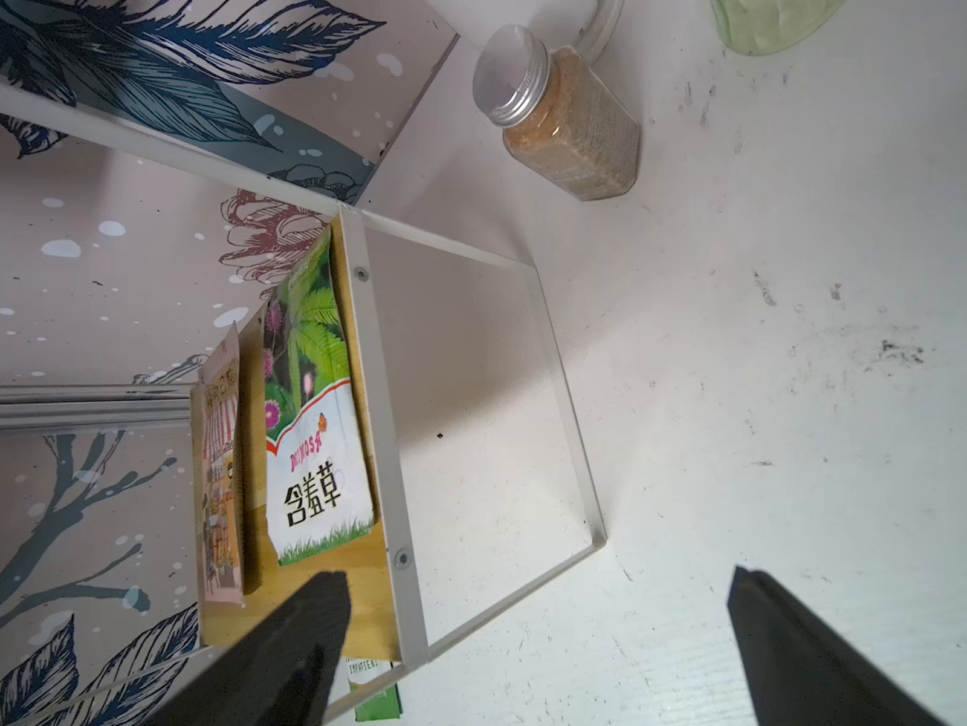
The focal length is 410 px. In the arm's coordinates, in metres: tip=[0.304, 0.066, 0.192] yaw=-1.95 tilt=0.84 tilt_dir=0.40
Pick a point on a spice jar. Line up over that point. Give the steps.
Spice jar: at (569, 127)
Spot straight below the gripper: (733, 477)
Offset right in the image ≈ -0.056 m
Offset up in the image ≈ 0.179 m
Image right, in the arm's axes = (cos(yaw), sin(yaw)) = (cos(-1.95), sin(-1.95)) = (-0.370, -0.929)
Image up, in the arm's axes = (-sin(yaw), cos(yaw)) = (0.929, -0.370)
Move = offset right × image right + offset up × image up = -0.056 × (-0.370, -0.929) + 0.179 × (0.929, -0.370) = (0.187, -0.014) m
Goal = tip + move = (0.304, 0.066) + (0.187, -0.014) = (0.491, 0.052) m
Length of the move = √(0.187² + (-0.014)²) = 0.188 m
Lined up before the move (within 0.02 m)? 0.188 ≥ 0.02, so no
